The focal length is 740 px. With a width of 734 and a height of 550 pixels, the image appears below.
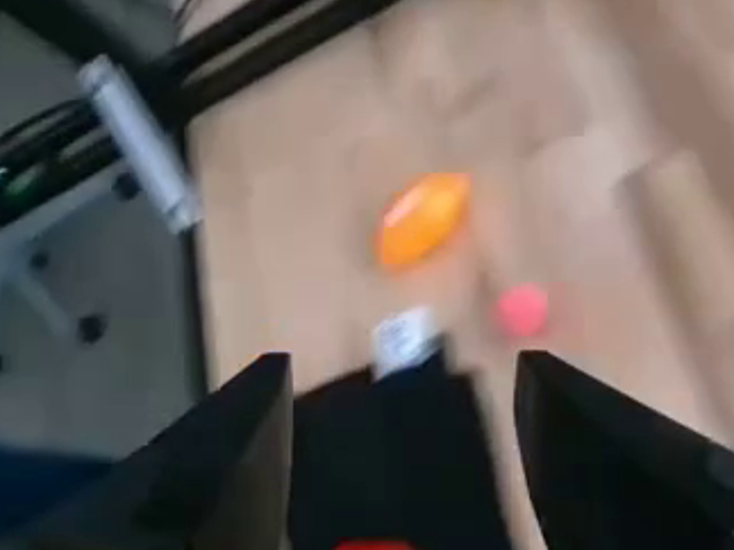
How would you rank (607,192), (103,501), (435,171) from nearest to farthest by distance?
(103,501), (607,192), (435,171)

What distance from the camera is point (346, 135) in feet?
1.85

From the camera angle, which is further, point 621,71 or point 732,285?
point 621,71

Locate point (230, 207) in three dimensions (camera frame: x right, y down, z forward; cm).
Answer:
(-11.1, -5.5, 60.0)

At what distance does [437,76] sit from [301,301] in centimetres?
19.3

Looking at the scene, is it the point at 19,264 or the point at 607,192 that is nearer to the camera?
the point at 607,192

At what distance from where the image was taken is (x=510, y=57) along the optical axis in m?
0.52

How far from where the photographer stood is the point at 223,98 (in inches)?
25.39

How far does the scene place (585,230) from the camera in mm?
453

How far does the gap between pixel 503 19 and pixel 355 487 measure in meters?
0.34

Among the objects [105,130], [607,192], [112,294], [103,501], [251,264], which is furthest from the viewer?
[112,294]

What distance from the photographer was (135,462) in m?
0.07

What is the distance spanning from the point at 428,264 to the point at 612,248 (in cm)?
11.9

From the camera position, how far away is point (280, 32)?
620 mm

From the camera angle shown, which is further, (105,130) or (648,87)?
(105,130)

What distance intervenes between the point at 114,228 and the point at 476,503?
1.66 m

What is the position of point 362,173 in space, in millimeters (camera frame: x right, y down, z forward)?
(-4, -75, 547)

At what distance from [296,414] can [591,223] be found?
221 millimetres

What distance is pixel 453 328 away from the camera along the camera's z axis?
0.47 meters

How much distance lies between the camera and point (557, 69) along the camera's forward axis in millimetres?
495

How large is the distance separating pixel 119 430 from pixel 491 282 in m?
1.42

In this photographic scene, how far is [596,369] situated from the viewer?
1.394ft

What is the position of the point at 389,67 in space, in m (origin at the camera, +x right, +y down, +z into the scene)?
(0.017, -0.160, 0.566)
